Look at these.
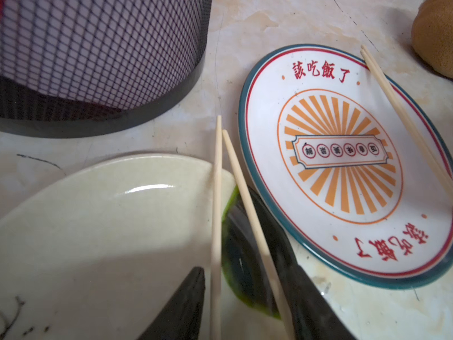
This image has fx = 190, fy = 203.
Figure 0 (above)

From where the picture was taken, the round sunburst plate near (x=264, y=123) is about 15 cm away.
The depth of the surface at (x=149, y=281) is 10 cm.
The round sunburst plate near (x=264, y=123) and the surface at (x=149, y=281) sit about 12 cm from each other.
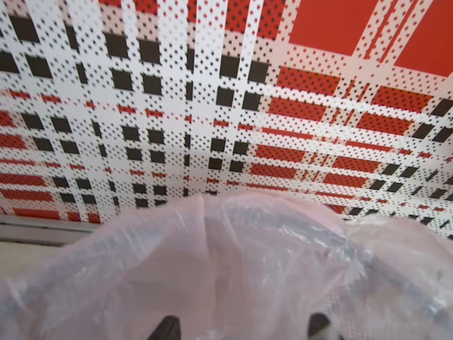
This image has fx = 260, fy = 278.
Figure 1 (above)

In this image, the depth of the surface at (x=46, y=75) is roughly 28 cm.
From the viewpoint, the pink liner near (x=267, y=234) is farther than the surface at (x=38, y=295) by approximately 4 cm.
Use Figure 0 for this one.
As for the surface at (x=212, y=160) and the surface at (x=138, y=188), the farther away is the surface at (x=212, y=160).
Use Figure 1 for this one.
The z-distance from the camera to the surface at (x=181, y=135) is 32 cm.
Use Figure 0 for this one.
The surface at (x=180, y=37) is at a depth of 12 cm.
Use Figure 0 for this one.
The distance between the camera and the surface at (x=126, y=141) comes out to 14 cm.
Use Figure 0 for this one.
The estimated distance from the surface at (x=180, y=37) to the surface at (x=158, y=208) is 10 cm.
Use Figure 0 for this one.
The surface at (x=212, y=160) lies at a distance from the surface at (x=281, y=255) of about 8 cm.
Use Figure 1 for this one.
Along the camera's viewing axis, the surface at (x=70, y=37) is 25 cm out.
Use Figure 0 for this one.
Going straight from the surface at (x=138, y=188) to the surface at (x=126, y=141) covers 4 cm.
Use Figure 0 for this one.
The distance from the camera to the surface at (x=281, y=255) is 11 cm.
